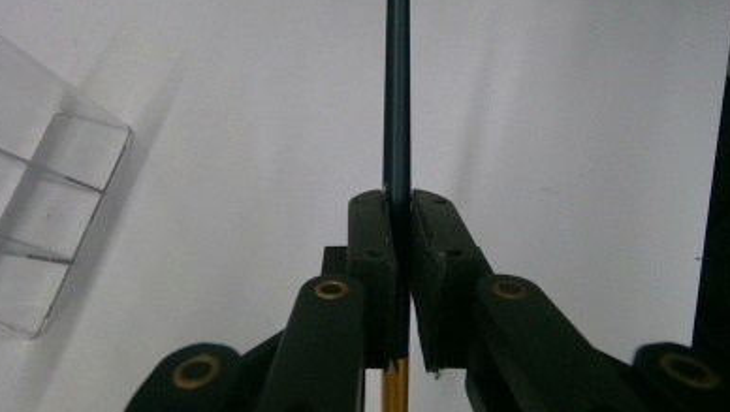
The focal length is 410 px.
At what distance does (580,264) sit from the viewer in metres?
0.195

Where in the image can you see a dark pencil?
(397, 89)

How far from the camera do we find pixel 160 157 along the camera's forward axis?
232 mm

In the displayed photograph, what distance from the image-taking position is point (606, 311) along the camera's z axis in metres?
0.189

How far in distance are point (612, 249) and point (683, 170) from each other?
5.5cm

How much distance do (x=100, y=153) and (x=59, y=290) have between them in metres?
0.077

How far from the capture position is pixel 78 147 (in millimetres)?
205

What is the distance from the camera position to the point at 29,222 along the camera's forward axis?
0.188 meters

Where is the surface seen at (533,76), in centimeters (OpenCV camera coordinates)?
(9.1, -7.1, 22.3)

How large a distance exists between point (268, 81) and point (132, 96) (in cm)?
8.6

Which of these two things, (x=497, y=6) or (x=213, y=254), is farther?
(x=497, y=6)

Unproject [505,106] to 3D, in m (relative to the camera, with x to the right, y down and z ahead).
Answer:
(0.075, -0.053, 0.219)

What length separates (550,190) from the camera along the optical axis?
20.5 centimetres

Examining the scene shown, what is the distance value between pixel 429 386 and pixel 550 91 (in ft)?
0.535

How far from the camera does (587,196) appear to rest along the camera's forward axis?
203mm

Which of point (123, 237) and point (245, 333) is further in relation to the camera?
point (123, 237)

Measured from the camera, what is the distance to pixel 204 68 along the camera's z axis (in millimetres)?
245
